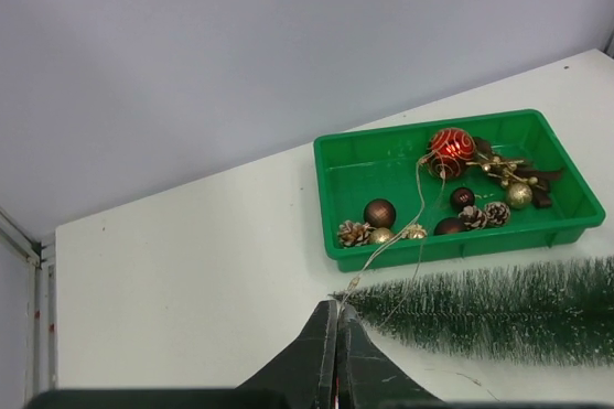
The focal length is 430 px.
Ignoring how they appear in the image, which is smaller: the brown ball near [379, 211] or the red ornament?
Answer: brown ball
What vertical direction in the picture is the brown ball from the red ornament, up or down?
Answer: down
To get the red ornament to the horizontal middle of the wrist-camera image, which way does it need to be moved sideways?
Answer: left
